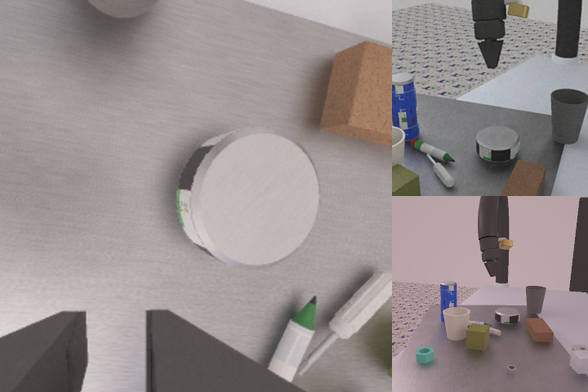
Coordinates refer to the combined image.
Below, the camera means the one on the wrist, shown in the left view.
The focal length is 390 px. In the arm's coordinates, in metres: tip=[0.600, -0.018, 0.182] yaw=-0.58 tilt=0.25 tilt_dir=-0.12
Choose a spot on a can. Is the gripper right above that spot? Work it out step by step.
Can: pixel (249, 197)
Going straight down, the gripper lands at: (82, 244)
Offset right in the image: about 0.094 m
Offset up in the image: about 0.030 m
Image right, in the arm's axes = (cos(yaw), sin(yaw)) = (cos(-0.58), sin(-0.58)) = (0.836, -0.548)
Image up, in the arm's axes = (-sin(yaw), cos(yaw)) = (0.548, 0.836)
Move = offset right * image right + offset up * image up = 0.094 * (0.836, -0.548) + 0.030 * (0.548, 0.836) = (0.095, -0.026) m
Target = tip + move = (0.600, -0.018) + (0.095, -0.026) = (0.695, -0.044) m
Length of the move = sqrt(0.095^2 + (-0.026)^2) = 0.098 m
Lined up (within 0.02 m)? 0.098 >= 0.02, so no
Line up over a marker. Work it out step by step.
Marker: pixel (295, 342)
Going straight down, the gripper lands at: (82, 244)
Offset right in the image: about 0.142 m
Offset up in the image: about -0.073 m
Image right, in the arm's axes = (cos(yaw), sin(yaw)) = (cos(-0.58), sin(-0.58)) = (0.836, -0.548)
Image up, in the arm's axes = (-sin(yaw), cos(yaw)) = (0.548, 0.836)
Move = offset right * image right + offset up * image up = 0.142 * (0.836, -0.548) + (-0.073) * (0.548, 0.836) = (0.079, -0.139) m
Target = tip + move = (0.600, -0.018) + (0.079, -0.139) = (0.679, -0.157) m
Length of the move = sqrt(0.079^2 + (-0.139)^2) = 0.160 m
Lined up before moving (within 0.02 m)? 0.160 >= 0.02, so no
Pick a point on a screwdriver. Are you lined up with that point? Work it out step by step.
Screwdriver: pixel (355, 313)
Going straight down, the gripper lands at: (82, 244)
Offset right in the image: about 0.190 m
Offset up in the image: about -0.057 m
Image right, in the arm's axes = (cos(yaw), sin(yaw)) = (cos(-0.58), sin(-0.58)) = (0.836, -0.548)
Image up, in the arm's axes = (-sin(yaw), cos(yaw)) = (0.548, 0.836)
Move = offset right * image right + offset up * image up = 0.190 * (0.836, -0.548) + (-0.057) * (0.548, 0.836) = (0.128, -0.152) m
Target = tip + move = (0.600, -0.018) + (0.128, -0.152) = (0.728, -0.170) m
Length of the move = sqrt(0.128^2 + (-0.152)^2) = 0.199 m
Lined up (within 0.02 m)? 0.199 >= 0.02, so no
